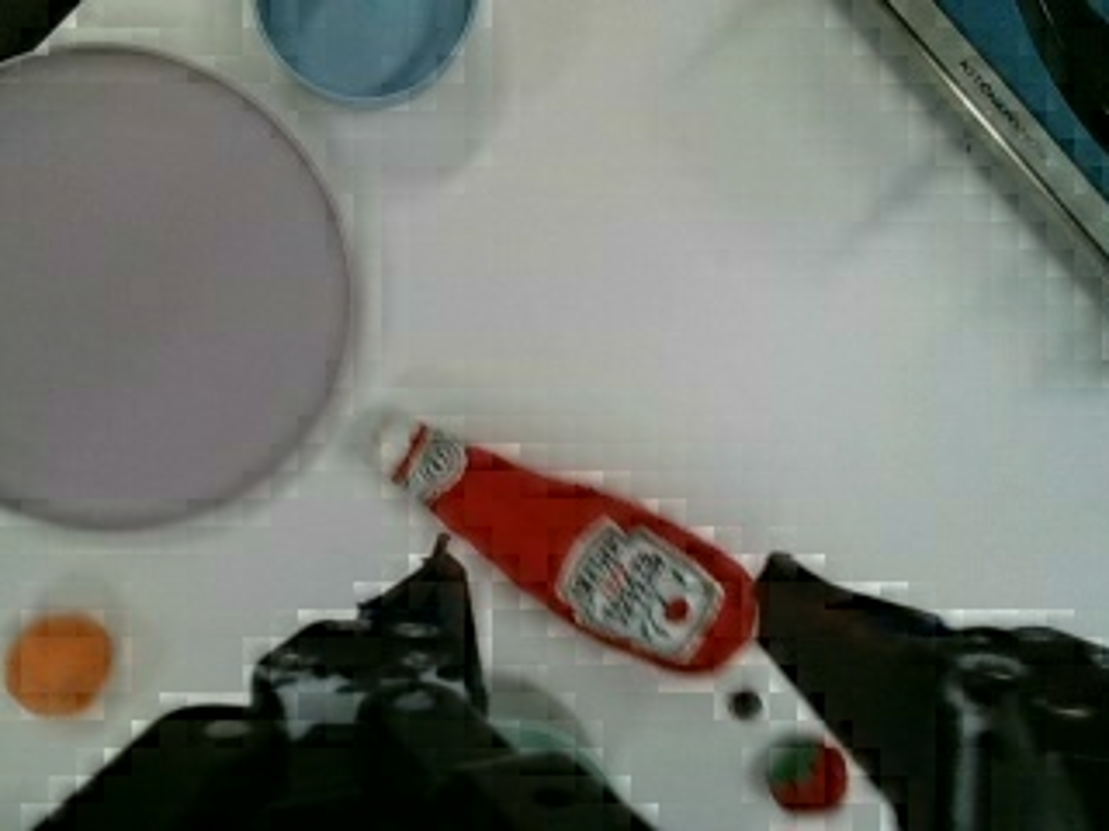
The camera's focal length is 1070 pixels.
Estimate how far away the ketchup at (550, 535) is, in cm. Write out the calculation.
Actual size ≈ 19.8 cm
Edge pixels: (382, 446), (746, 640)
Size in the image = √((746 - 382)² + (640 - 446)²) = 412 px
Depth = focal length × actual size / size in the image = 1070 × 19.8 / 412 = 51.4 cm
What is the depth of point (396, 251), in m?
0.565
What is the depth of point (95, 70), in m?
0.518
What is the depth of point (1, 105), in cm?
51.0
